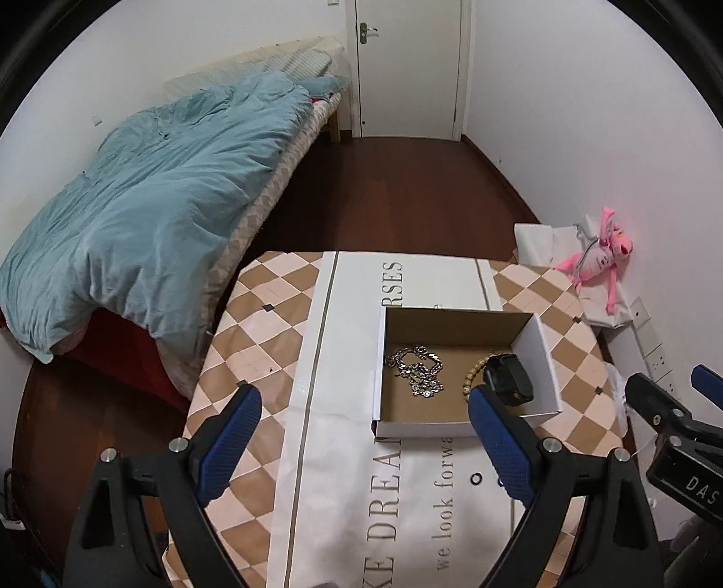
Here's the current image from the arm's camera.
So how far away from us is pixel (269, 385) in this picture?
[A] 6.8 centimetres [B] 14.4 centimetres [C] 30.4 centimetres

C

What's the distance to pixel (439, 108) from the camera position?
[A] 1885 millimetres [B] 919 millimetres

A

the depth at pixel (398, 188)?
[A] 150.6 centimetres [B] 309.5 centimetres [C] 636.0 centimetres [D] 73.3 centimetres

A

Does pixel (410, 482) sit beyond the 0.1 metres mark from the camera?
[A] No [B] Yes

B

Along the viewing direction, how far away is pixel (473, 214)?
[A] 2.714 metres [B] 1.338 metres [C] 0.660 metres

B

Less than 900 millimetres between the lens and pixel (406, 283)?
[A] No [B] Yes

B

